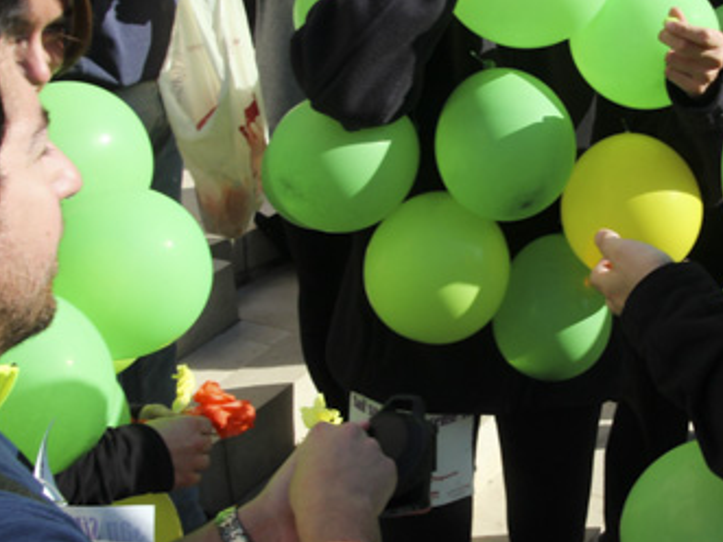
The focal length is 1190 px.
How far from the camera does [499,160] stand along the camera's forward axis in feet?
5.90

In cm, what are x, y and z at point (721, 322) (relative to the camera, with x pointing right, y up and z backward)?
(41, -6, -131)

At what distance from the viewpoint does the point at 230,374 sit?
3449mm

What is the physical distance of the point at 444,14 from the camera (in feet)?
6.00

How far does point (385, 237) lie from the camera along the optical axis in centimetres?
197

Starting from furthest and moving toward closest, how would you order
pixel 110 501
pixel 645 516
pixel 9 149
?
1. pixel 110 501
2. pixel 645 516
3. pixel 9 149

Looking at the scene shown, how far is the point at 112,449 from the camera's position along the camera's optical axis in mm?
1869

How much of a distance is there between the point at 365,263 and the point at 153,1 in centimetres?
100

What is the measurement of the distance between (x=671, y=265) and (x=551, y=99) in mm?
542

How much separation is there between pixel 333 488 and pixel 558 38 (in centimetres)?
81

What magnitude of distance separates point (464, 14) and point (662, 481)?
31.3 inches

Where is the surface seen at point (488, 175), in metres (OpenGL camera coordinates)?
(0.19, 0.15, -1.81)

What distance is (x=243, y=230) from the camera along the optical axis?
10.9ft

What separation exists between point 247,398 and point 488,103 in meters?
1.47

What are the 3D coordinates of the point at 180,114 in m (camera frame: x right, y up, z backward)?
(-0.44, 0.39, -3.01)

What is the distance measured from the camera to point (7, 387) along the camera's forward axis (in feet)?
3.92

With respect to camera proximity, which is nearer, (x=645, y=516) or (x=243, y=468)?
(x=645, y=516)

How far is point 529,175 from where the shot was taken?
1.82 meters

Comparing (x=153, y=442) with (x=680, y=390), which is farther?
(x=153, y=442)

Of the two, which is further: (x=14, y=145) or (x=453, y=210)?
(x=453, y=210)

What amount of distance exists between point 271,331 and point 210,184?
70cm

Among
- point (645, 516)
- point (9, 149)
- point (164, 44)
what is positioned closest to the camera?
point (9, 149)

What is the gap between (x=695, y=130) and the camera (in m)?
1.80
